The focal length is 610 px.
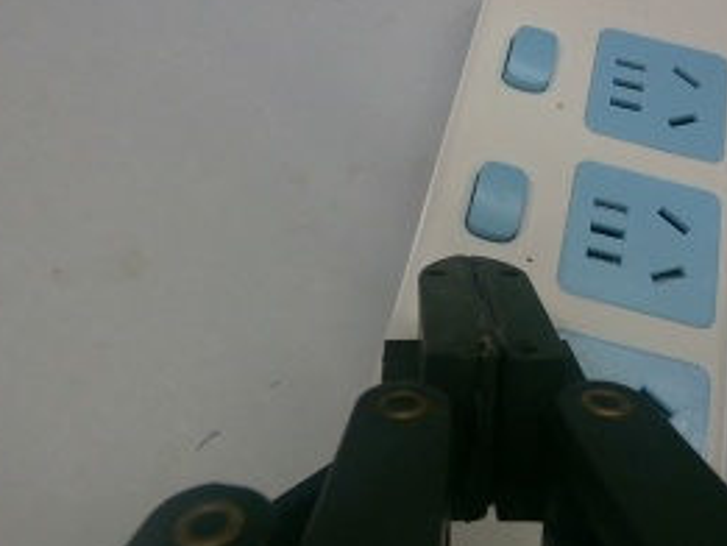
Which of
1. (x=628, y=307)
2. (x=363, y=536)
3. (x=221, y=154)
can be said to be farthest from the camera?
(x=221, y=154)

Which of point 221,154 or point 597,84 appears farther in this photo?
point 221,154

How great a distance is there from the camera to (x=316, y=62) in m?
0.185

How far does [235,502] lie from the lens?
61mm

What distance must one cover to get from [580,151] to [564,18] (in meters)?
0.042

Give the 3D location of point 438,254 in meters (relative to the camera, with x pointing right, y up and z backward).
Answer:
(0.016, 0.004, -0.129)

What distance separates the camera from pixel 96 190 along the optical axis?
169 mm

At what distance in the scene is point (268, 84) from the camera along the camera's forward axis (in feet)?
0.598

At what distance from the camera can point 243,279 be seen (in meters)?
0.159

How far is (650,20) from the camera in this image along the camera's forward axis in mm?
154

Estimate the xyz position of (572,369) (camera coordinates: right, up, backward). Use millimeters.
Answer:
(27, -12, -75)

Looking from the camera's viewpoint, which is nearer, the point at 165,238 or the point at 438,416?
the point at 438,416

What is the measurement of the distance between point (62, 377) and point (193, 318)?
0.032 meters

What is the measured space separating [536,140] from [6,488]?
0.143 m

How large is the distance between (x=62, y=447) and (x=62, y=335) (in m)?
0.027

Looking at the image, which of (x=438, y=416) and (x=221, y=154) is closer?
(x=438, y=416)

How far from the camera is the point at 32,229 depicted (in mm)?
165

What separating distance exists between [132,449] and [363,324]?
0.060 metres

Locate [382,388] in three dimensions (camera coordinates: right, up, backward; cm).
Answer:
(0.3, -1.4, -7.4)

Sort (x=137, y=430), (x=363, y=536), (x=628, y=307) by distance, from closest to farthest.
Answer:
(x=363, y=536) → (x=628, y=307) → (x=137, y=430)

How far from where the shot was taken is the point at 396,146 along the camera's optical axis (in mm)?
174

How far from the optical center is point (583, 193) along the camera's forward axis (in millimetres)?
133
